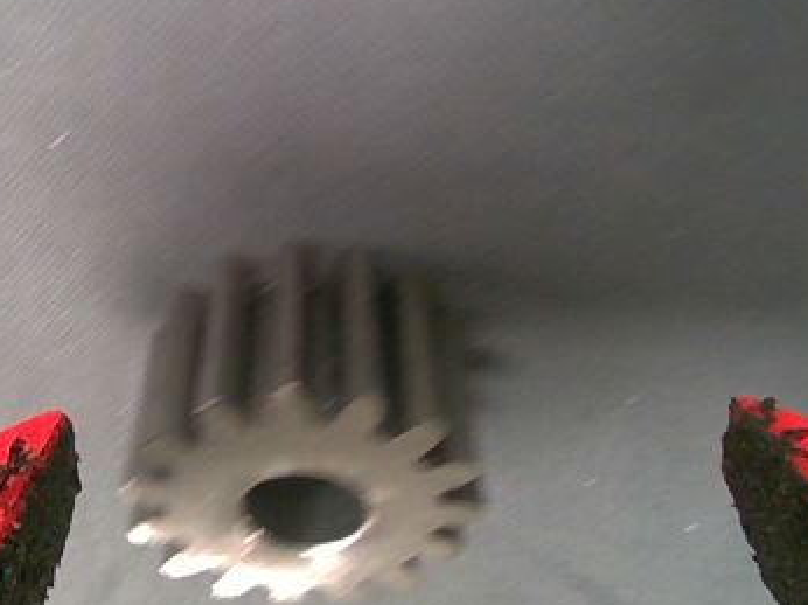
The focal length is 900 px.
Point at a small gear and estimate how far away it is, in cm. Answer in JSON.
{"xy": [297, 466], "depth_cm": 9.0}
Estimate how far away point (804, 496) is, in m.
0.085
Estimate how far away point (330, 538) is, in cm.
9.8
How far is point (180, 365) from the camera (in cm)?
10.2
